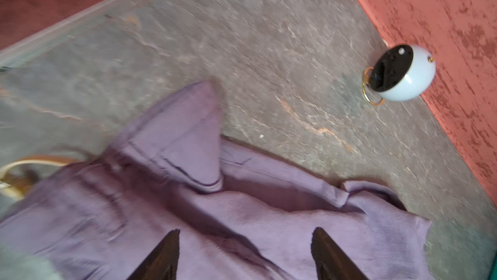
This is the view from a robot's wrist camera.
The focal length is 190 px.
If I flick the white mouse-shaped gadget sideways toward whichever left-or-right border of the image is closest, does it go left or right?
right
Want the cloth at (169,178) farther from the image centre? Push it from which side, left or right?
right
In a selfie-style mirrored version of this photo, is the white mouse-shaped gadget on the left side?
yes
